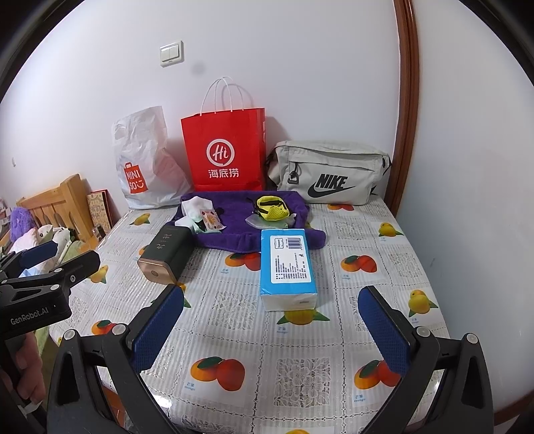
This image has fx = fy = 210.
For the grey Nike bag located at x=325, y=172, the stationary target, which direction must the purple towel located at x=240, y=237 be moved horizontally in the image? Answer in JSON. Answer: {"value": "right"}
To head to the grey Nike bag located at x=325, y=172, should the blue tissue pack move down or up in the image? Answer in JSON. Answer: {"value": "up"}
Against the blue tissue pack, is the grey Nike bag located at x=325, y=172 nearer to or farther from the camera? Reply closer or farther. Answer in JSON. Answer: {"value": "farther"}
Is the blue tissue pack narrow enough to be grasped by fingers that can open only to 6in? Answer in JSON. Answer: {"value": true}
